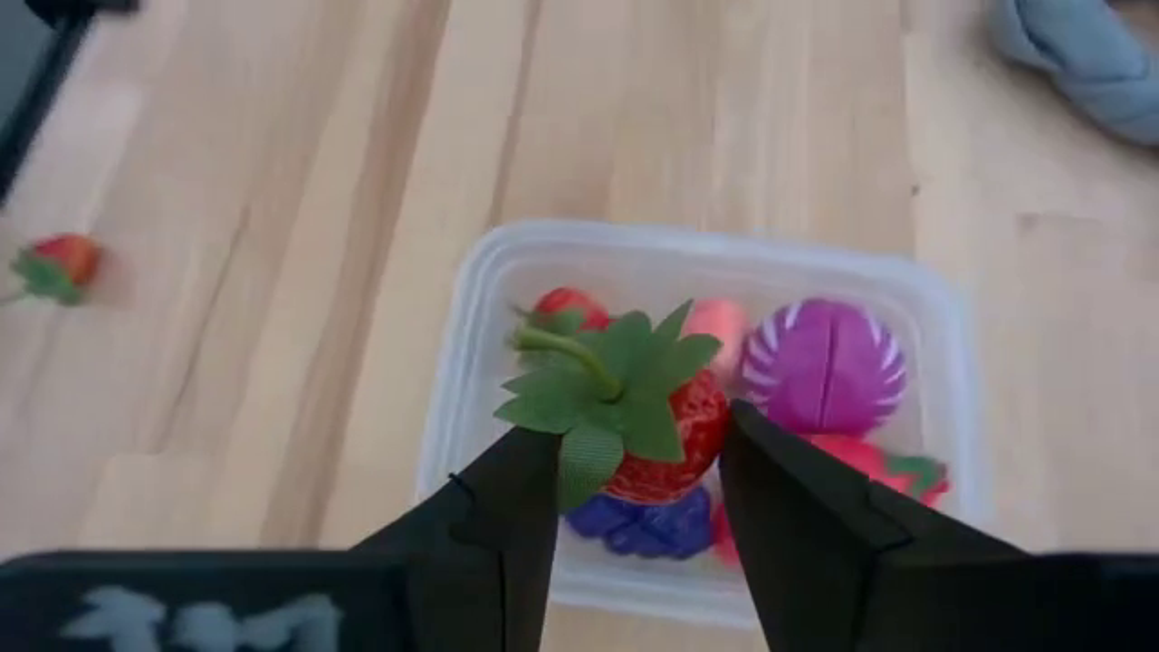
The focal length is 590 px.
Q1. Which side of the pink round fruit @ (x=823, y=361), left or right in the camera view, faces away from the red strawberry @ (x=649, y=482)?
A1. right

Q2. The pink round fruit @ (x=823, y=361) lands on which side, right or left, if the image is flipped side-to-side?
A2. left

